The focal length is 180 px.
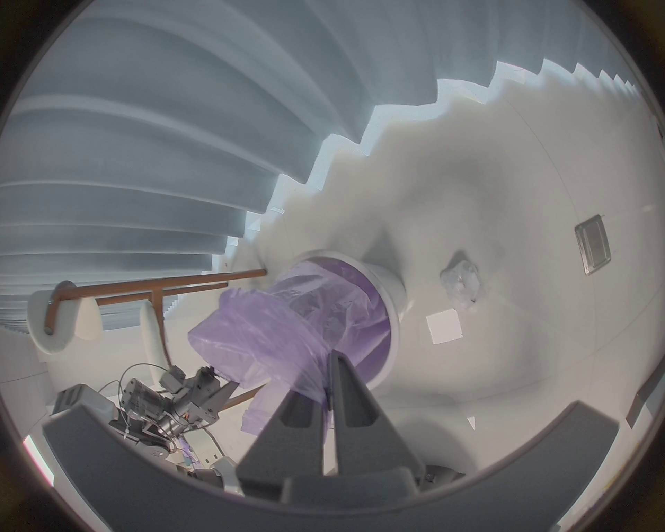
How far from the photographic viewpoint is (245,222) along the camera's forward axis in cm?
69.5

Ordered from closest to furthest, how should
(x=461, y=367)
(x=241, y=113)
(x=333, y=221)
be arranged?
(x=241, y=113) < (x=461, y=367) < (x=333, y=221)

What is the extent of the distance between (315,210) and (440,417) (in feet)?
2.363

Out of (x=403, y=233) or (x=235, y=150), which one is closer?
(x=235, y=150)

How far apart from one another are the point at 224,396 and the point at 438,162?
0.631 metres

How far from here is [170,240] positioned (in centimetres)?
56.8

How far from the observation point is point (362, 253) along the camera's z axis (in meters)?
0.476

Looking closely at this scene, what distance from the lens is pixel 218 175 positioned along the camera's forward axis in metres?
0.417

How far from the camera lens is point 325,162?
52.4 centimetres

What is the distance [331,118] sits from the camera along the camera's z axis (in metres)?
0.352

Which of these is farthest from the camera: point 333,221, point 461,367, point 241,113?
point 333,221

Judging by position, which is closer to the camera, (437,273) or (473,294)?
(473,294)

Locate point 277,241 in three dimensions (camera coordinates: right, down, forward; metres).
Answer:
(-0.196, -0.098, 0.643)

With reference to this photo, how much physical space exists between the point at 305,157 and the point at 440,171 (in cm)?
36.1

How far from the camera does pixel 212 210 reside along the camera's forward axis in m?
0.559

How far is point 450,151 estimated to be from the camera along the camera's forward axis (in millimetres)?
338

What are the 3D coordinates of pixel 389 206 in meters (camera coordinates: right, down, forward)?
(0.149, -0.157, 0.432)

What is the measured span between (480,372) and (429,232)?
36.8 cm

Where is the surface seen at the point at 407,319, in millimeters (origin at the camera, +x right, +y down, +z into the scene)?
(189, 127, 417)

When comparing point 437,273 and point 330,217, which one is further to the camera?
point 330,217

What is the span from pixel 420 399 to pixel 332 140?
81.6 centimetres

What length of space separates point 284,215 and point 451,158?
0.542 m

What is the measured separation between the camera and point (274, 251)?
65.5 centimetres
